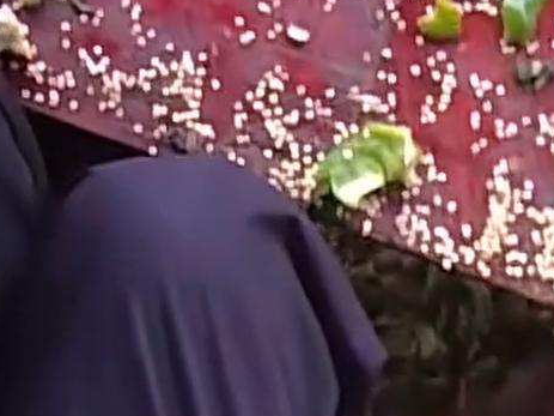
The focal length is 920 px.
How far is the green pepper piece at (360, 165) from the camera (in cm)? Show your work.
Edge pixels: (314, 193), (416, 146)
Real size ≈ 5.6 cm
Size in the image = √((416 − 314)² + (193 − 146)²) = 112 px
Depth = focal length × real size ÷ size in the image = 920 × 5.6 ÷ 112 = 46.0 cm
